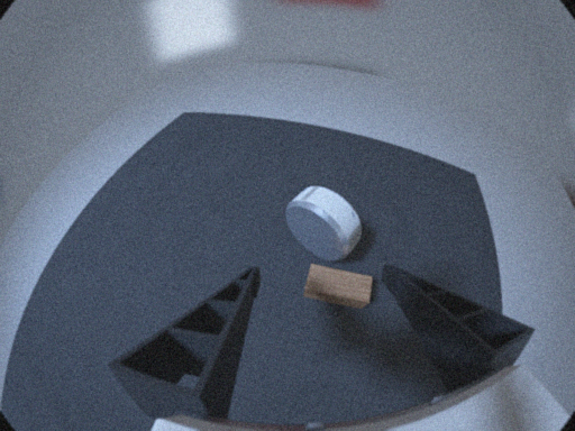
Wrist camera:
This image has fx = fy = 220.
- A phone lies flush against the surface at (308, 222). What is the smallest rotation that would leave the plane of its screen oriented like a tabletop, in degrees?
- about 90 degrees
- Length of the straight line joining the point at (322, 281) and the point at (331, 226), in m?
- about 0.06 meters
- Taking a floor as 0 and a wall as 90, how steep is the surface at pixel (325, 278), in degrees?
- about 0 degrees
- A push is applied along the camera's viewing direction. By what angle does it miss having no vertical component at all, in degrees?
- about 53 degrees
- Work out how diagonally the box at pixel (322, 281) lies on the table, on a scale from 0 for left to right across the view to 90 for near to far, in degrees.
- about 16 degrees
